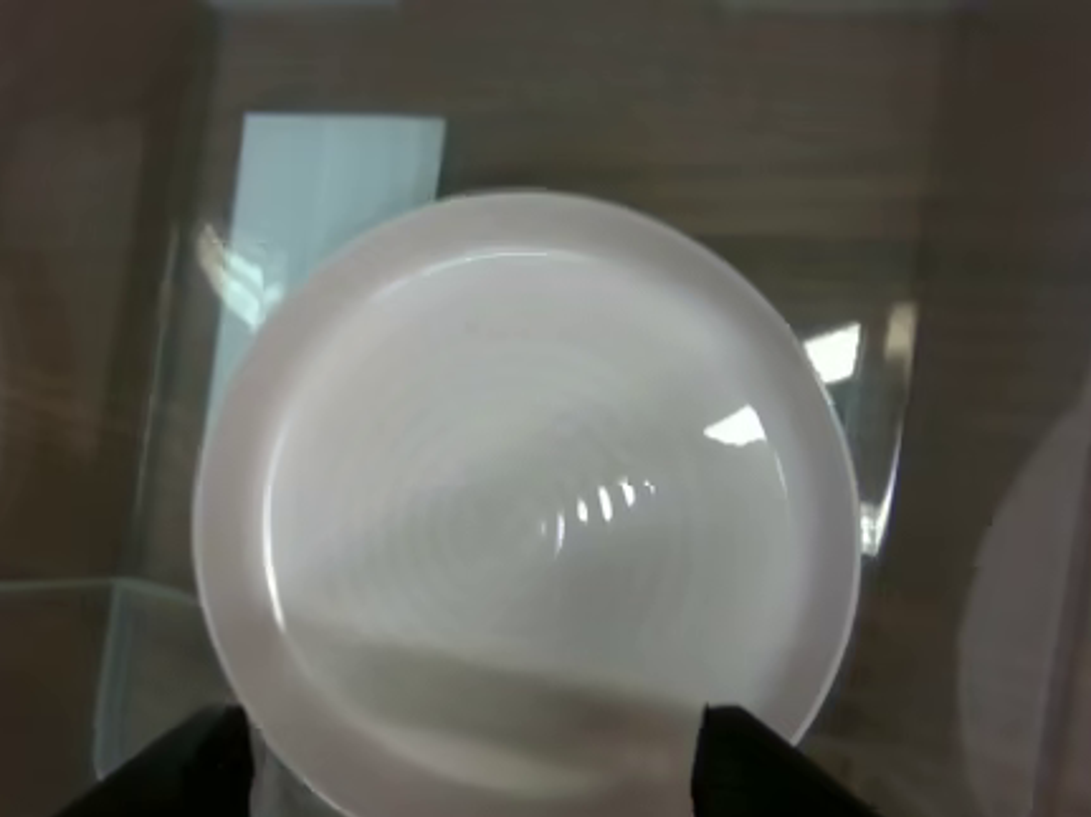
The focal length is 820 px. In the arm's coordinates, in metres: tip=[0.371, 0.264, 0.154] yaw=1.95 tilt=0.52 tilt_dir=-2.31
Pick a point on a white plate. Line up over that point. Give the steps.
White plate: at (530, 517)
Spot straight below the gripper: (584, 588)
Gap right in the image ≈ -0.016 m
Gap up in the image ≈ 0.020 m
Image right, in the arm's axes = (cos(yaw), sin(yaw)) = (cos(1.95), sin(1.95)) = (-0.370, 0.929)
Image up, in the arm's axes = (-sin(yaw), cos(yaw)) = (-0.929, -0.370)
Move = gap right × image right + gap up × image up = -0.016 × (-0.370, 0.929) + 0.020 × (-0.929, -0.370) = (-0.013, -0.022) m
New position = tip + move = (0.371, 0.264) + (-0.013, -0.022) = (0.358, 0.242) m
Length of the move = √((-0.013)² + (-0.022)²) = 0.026 m
Lined up already (within 0.02 m)? 0.026 ≥ 0.02, so no
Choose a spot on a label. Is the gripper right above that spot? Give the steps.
Label: at (327, 178)
Spot straight below the gripper: (584, 588)
Gap right in the image ≈ -0.088 m
Gap up in the image ≈ 0.133 m
Image right, in the arm's axes = (cos(yaw), sin(yaw)) = (cos(1.95), sin(1.95)) = (-0.370, 0.929)
Image up, in the arm's axes = (-sin(yaw), cos(yaw)) = (-0.929, -0.370)
Move = gap right × image right + gap up × image up = -0.088 × (-0.370, 0.929) + 0.133 × (-0.929, -0.370) = (-0.091, -0.131) m
New position = tip + move = (0.371, 0.264) + (-0.091, -0.131) = (0.280, 0.133) m
Length of the move = √((-0.091)² + (-0.131)²) = 0.160 m
Lined up (within 0.02 m)? 0.160 ≥ 0.02, so no
